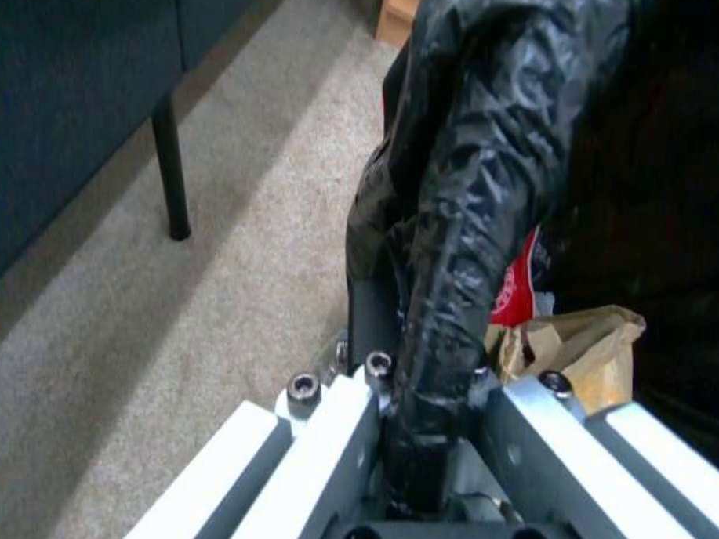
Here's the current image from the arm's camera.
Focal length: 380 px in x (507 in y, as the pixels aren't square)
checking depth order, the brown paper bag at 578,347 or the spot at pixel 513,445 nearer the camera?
spot at pixel 513,445

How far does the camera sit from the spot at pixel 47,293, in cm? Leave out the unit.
44.4

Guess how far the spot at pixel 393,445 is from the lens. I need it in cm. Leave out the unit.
8.5

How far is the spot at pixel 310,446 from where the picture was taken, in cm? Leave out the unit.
7.5

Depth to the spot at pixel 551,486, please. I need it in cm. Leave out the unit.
7.0

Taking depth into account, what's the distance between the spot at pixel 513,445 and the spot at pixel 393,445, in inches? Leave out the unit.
1.0

